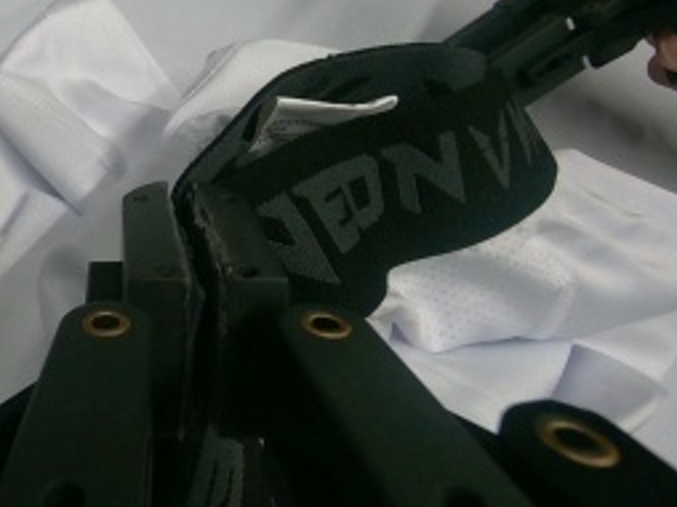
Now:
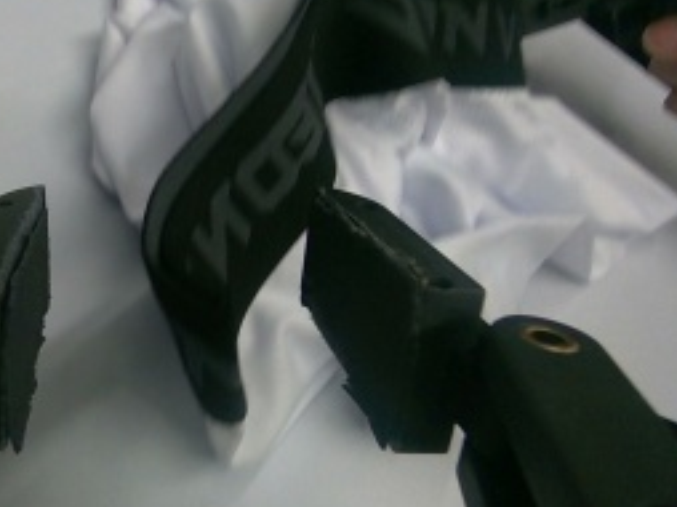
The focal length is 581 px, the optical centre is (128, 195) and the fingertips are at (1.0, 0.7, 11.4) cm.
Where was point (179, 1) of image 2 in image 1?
[57, 184]
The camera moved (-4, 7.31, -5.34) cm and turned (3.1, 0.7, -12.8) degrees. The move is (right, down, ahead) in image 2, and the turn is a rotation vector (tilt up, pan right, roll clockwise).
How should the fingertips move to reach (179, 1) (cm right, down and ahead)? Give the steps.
In image 1: (57, 184)
Lens distortion: small
Corrected for the turn = (57, 184) rotated by (-3.1, -0.7, 12.8) degrees = (51, 199)
Disparity in y = 199 - 1 = 198 px
Pixels from centre = 199 - 195 = 4 px
Depth = (focal length * move down - pixels from centre * move ahead) / disparity = (581 * 7.31 - 4 * (-5.34)) / 198 = (4247.11 - (-21.36)) / 198 = 4268.47 / 198 = 21.6 cm
Right of the camera = (x - centre x) * depth / focal length = (179 - 128) * 21.6 / 581 = 1.9 cm
Down from the camera = (y - centre y) * depth / focal length = (1 - 195) * 21.6 / 581 = -7.2 cm
Offset = (right, down, depth) - fingertips = (1.9, -7.2, 21.6) - (1.0, 0.7, 11.4) = (0.9, -7.9, 10.2) cm
Between the fingers? no
